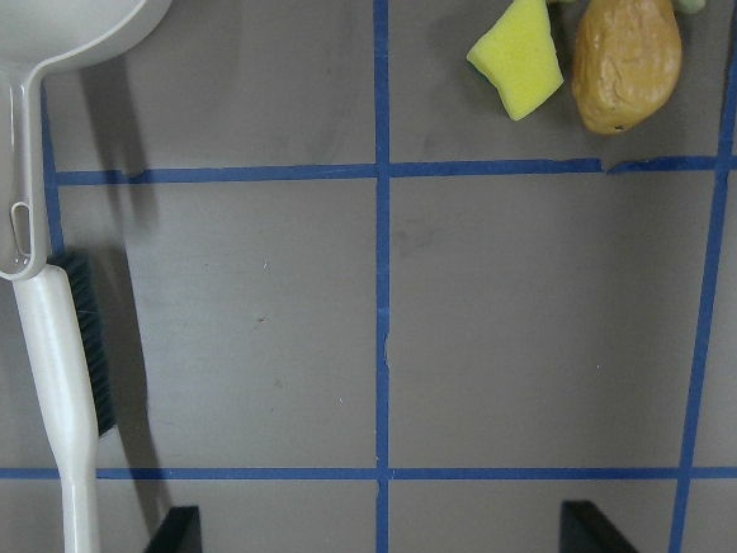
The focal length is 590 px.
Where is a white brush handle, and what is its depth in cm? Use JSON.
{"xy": [43, 294], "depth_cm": 38.9}
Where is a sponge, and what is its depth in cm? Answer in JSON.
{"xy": [516, 57], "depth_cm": 37.0}
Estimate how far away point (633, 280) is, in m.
0.43
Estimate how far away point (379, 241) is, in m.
0.43
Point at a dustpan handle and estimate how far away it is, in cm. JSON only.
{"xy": [18, 214], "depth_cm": 35.9}
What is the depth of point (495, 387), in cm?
45.0
